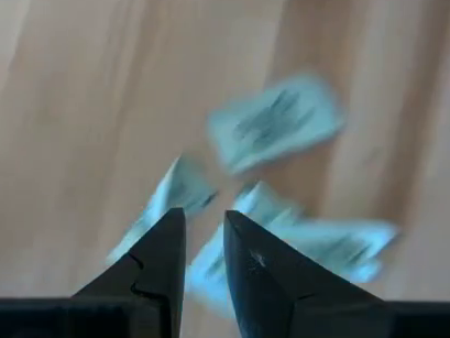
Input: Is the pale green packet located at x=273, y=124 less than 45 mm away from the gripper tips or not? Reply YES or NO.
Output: NO
